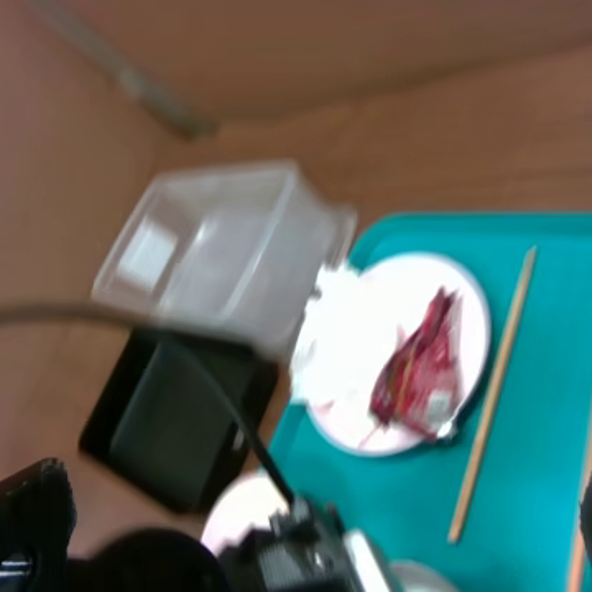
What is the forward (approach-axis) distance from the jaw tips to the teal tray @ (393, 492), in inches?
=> 9.8 in
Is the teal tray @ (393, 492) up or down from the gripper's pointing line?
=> down
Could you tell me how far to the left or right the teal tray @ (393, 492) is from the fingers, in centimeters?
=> right: 5.3 cm
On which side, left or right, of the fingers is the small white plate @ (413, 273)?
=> right
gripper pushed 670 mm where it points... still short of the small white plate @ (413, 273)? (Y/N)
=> N
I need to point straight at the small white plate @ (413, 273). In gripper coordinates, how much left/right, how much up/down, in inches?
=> right: 3.1 in and down: 4.7 in
